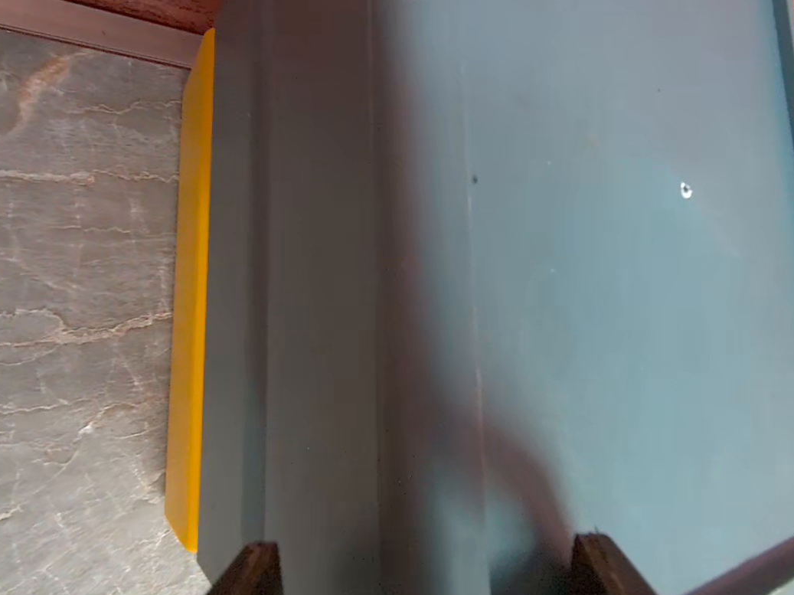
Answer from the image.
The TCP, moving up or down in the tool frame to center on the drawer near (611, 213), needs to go 4 centimetres up.
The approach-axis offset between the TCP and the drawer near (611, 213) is 5 centimetres.
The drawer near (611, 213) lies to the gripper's right.
